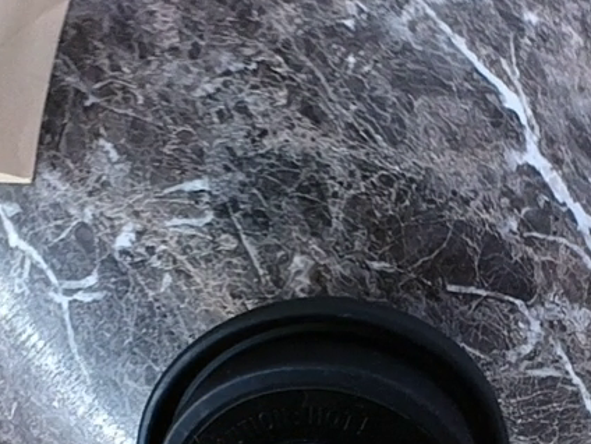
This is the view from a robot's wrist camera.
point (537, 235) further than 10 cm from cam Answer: Yes
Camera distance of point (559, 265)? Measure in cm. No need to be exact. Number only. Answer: 21
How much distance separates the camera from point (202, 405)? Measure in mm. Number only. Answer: 84
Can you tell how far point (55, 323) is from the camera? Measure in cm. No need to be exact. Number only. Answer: 23
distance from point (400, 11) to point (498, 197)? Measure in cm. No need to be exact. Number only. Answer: 11
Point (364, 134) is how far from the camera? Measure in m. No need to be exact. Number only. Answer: 0.23
